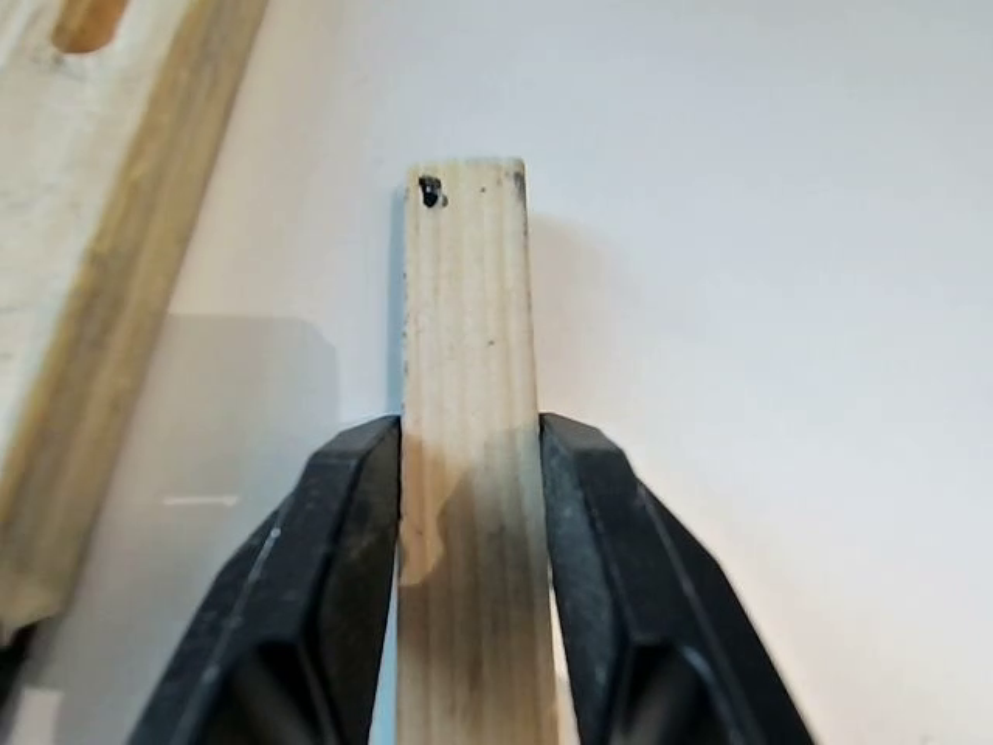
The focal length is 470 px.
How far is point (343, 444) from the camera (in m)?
0.081
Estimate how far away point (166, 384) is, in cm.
10.8
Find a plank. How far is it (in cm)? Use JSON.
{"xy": [477, 674], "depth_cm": 8.3}
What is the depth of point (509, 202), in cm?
10.4
